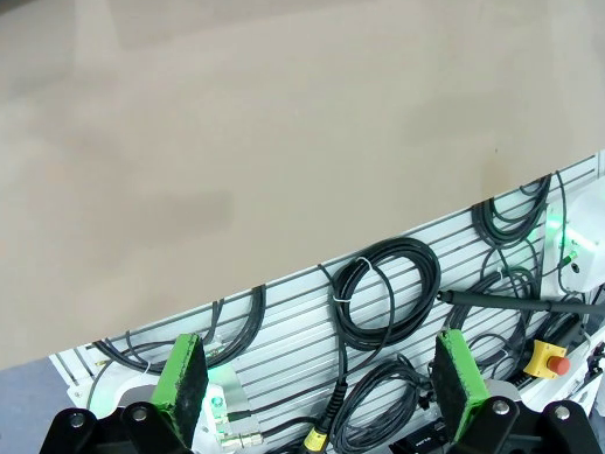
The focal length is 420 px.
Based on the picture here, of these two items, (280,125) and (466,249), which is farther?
(466,249)

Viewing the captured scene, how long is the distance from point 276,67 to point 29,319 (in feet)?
1.00

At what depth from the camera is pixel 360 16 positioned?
1.062ft

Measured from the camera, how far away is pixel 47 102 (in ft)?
0.87

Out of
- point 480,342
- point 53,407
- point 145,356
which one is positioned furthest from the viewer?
point 53,407

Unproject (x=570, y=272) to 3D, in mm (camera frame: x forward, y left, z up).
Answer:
(701, -522, -86)

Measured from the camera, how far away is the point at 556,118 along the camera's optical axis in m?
0.44

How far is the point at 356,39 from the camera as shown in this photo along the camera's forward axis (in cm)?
33.0

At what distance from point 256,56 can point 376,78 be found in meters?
0.11

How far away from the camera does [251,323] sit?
21.39 inches

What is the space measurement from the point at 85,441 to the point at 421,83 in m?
0.37

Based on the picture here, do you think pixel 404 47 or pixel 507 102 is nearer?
pixel 404 47

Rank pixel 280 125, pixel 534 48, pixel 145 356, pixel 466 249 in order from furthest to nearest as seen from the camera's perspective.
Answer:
1. pixel 466 249
2. pixel 145 356
3. pixel 534 48
4. pixel 280 125

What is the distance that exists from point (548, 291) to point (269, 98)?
0.72 m

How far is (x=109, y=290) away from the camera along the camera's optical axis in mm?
332

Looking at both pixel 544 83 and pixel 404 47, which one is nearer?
pixel 404 47

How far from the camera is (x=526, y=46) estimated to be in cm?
39.0

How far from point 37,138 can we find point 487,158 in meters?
0.43

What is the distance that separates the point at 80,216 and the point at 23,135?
80 millimetres

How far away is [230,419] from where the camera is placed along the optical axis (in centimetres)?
56.0

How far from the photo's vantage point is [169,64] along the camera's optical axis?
29.0 centimetres

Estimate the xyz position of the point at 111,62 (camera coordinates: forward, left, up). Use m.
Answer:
(0.274, 0.142, 0.123)

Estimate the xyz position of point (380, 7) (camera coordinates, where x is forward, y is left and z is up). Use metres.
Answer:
(0.326, -0.066, 0.190)
